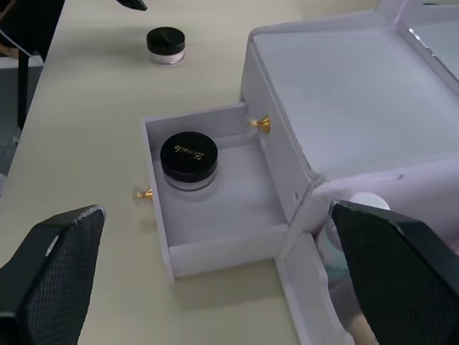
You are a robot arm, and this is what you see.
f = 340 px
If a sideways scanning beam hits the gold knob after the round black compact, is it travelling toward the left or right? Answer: Right
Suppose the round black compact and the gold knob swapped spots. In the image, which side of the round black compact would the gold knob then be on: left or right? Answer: Left
